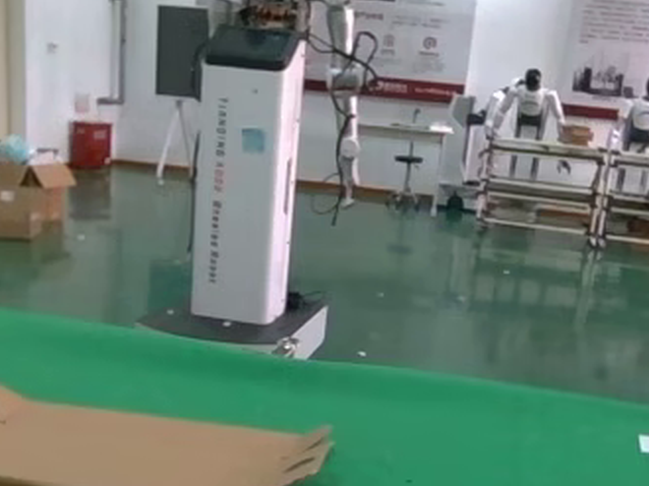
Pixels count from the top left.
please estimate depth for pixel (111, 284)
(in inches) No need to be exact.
157 inches
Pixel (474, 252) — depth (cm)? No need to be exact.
527 centimeters
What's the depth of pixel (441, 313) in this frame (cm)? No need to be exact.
388 centimeters
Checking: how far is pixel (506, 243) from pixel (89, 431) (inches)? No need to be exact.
206 inches
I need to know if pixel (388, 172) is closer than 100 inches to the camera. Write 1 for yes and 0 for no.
0
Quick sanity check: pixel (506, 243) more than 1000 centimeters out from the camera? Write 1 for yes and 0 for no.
0
